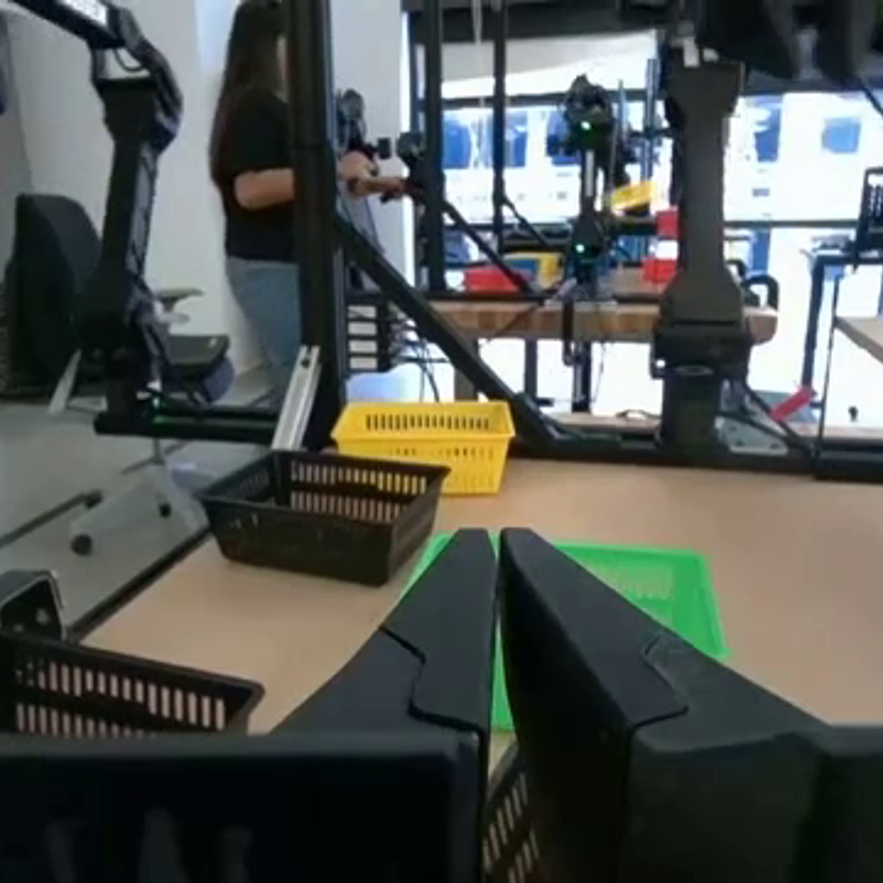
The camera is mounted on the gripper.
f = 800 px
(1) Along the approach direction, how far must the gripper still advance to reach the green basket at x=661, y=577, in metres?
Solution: 0.292 metres
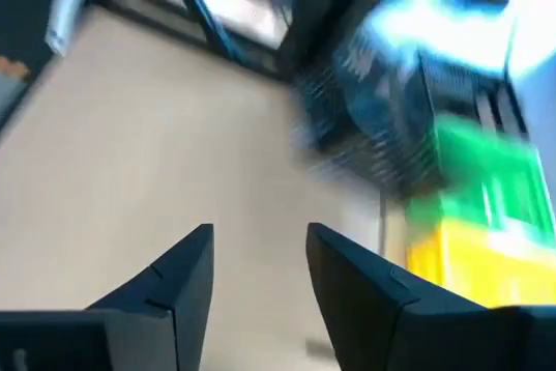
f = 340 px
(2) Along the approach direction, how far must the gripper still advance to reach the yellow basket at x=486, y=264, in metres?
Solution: 0.193 metres
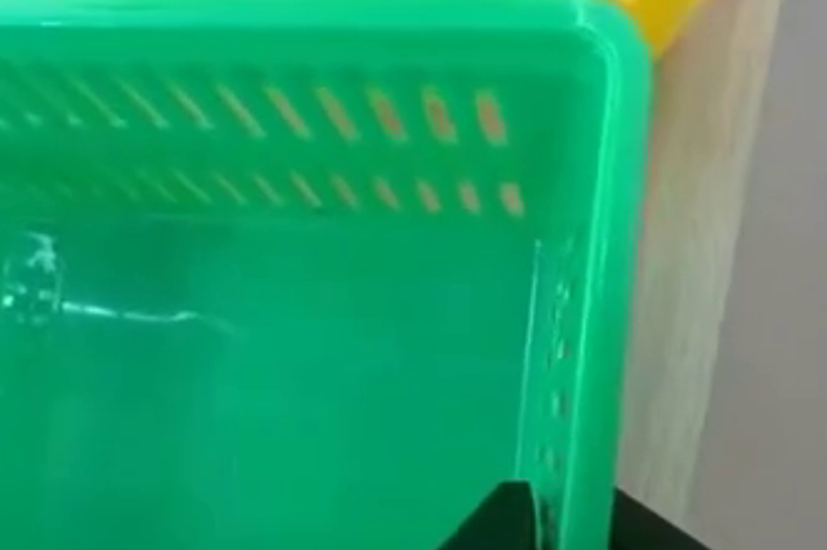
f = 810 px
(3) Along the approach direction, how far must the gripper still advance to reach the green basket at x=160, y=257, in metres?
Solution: 0.085 metres
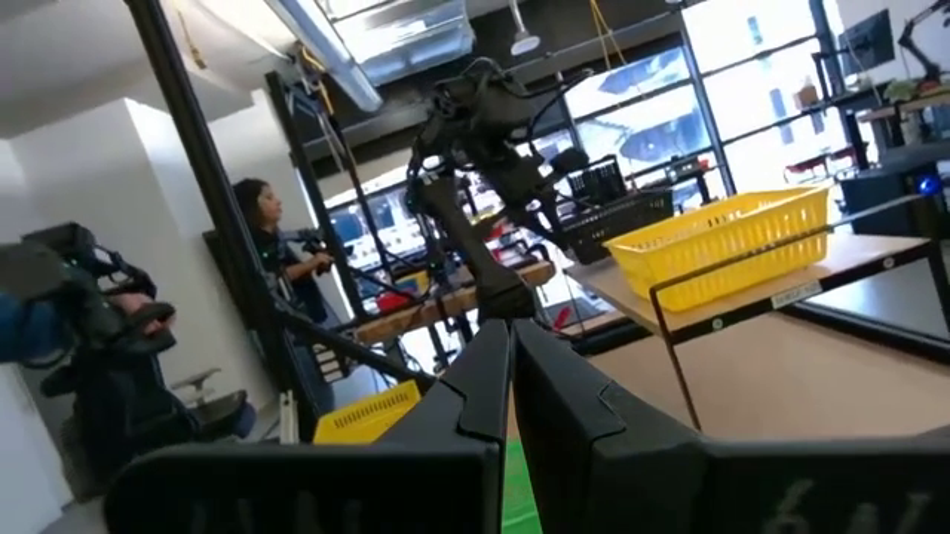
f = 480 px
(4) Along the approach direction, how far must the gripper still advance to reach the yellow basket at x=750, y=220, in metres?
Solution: 0.239 metres
